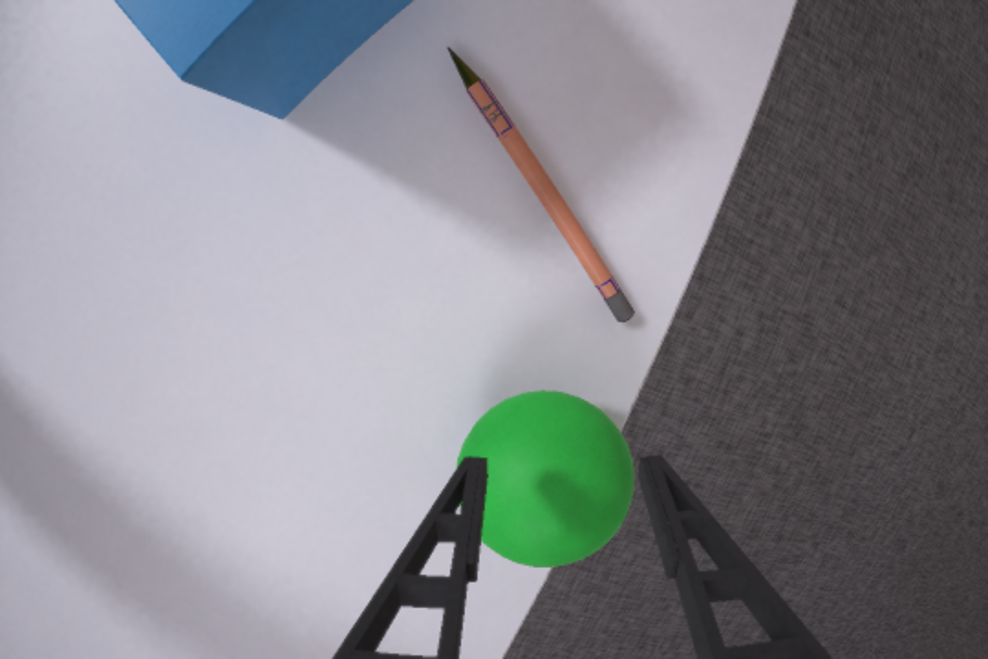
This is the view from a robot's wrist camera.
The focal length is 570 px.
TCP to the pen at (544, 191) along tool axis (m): 0.08
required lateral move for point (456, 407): left
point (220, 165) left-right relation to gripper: left
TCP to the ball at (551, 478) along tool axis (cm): 2
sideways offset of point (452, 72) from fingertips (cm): 4 to the left
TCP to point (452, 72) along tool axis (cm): 9
